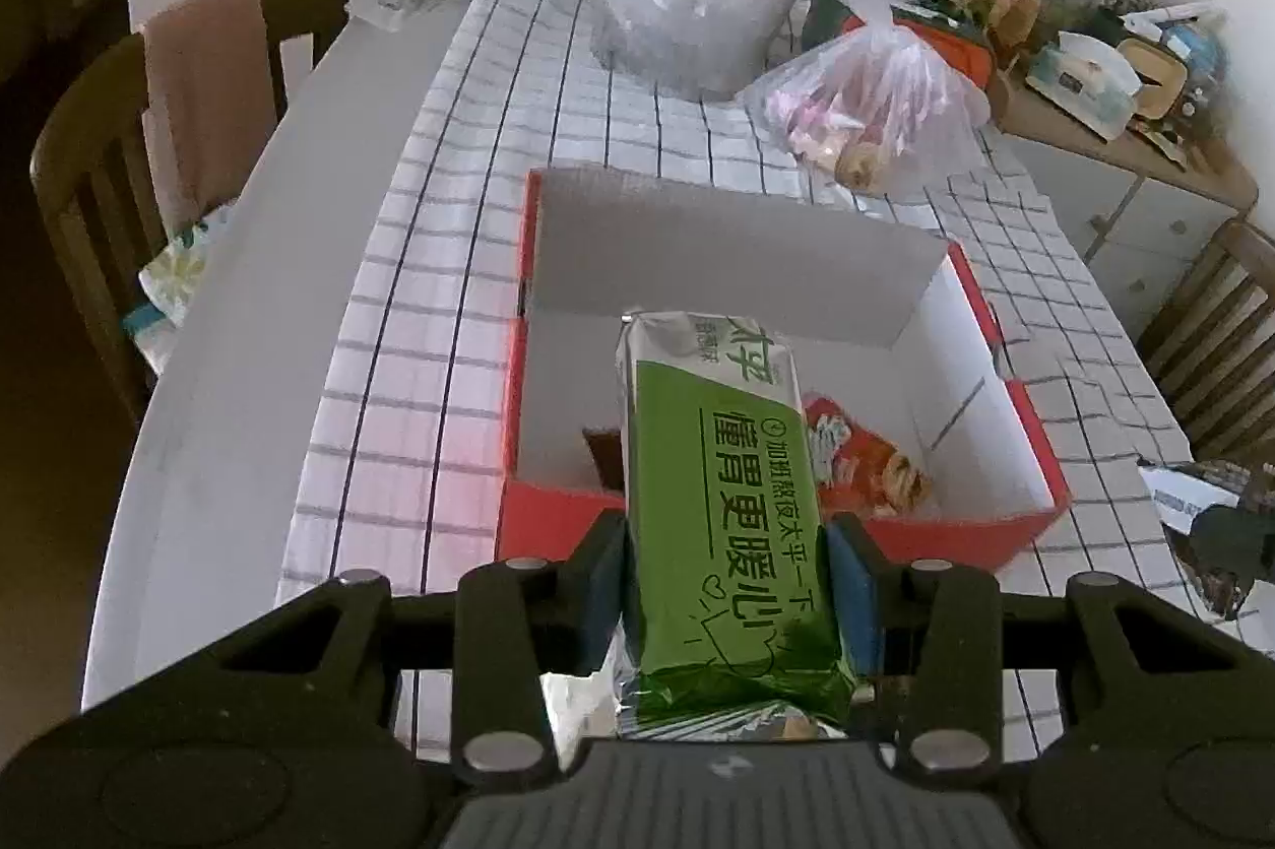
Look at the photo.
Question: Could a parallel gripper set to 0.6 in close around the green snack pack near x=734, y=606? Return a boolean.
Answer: false

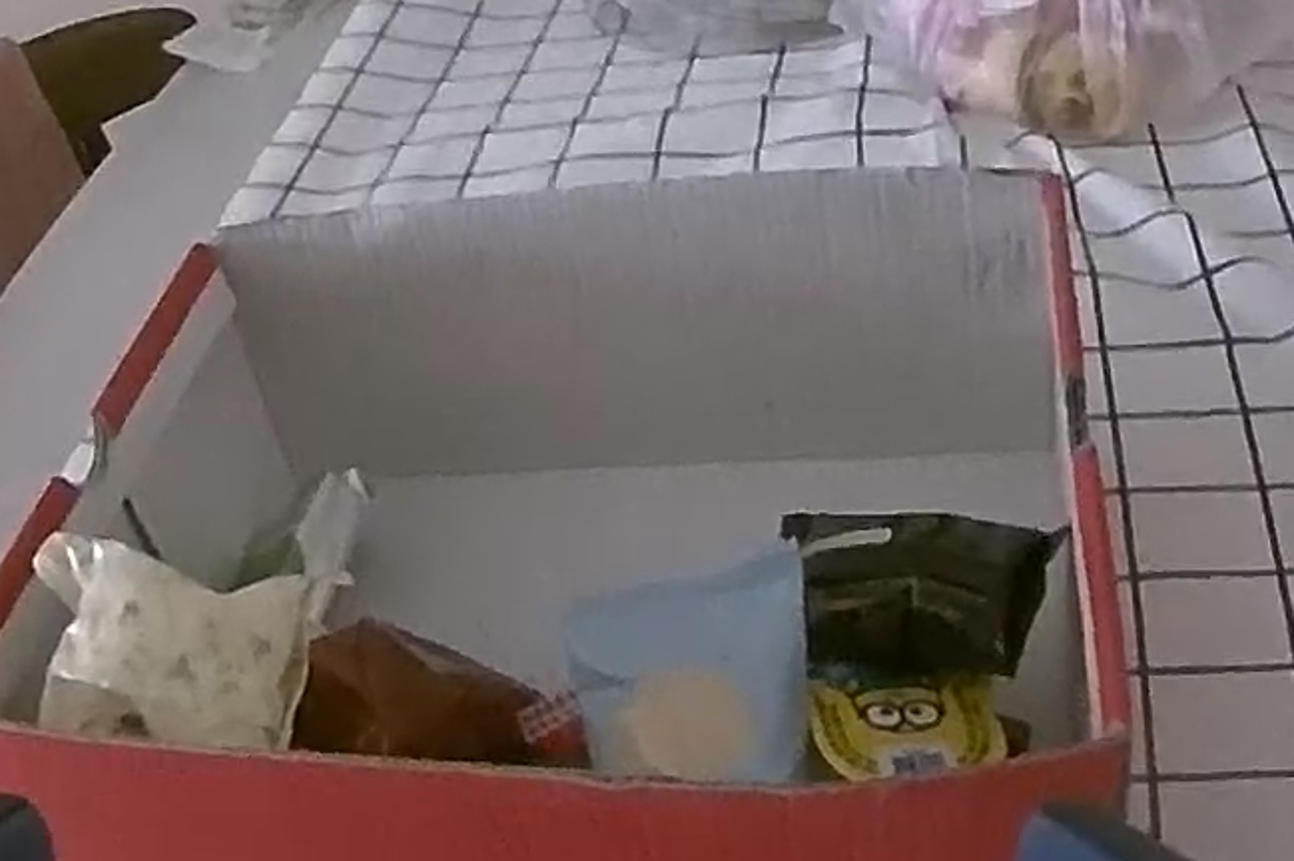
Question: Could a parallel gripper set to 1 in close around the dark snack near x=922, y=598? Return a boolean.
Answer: false

